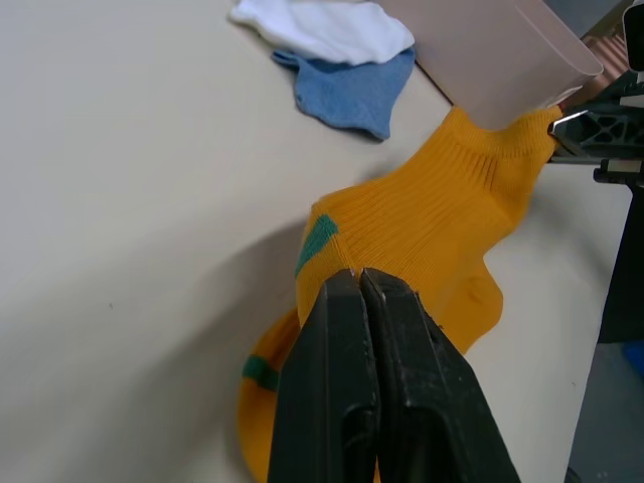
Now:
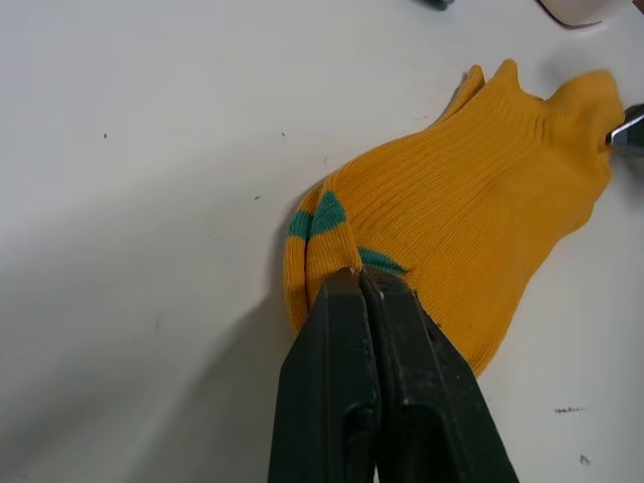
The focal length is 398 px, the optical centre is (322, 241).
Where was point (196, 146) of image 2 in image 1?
[177, 303]
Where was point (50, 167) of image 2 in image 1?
[69, 338]
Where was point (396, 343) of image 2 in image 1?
on the gripper
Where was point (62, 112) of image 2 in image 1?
[77, 289]
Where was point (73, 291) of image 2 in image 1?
[87, 440]
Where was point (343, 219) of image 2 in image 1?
moved
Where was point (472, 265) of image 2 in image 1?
hidden
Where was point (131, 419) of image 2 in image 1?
out of view
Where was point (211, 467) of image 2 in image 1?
out of view
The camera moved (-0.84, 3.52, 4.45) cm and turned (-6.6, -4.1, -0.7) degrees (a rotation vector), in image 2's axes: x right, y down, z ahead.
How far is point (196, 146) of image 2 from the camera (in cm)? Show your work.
Match in image 1: (177, 303)
Lens distortion: small
Without the rotation = (177, 303) rotated by (6.6, 4.1, 0.7) degrees = (209, 254)
Parallax in y = 254 - 146 = 108 px
Pixels from centre = 254 - 241 = 13 px
Depth = (focal length * move down - pixels from centre * move ahead) / parallax = (398 * 3.52 - 13 * 4.45) / 108 = (1400.96 - 57.85) / 108 = 1343.11 / 108 = 12.4 cm
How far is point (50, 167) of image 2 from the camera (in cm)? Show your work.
Match in image 1: (69, 338)
Lens distortion: small
Without the rotation = (69, 338) rotated by (6.6, 4.1, 0.7) degrees = (111, 285)
Parallax in y = 285 - 167 = 118 px
Pixels from centre = 285 - 241 = 44 px
Depth = (focal length * move down - pixels from centre * move ahead) / parallax = (398 * 3.52 - 44 * 4.45) / 118 = (1400.96 - 195.8) / 118 = 1205.16 / 118 = 10.2 cm
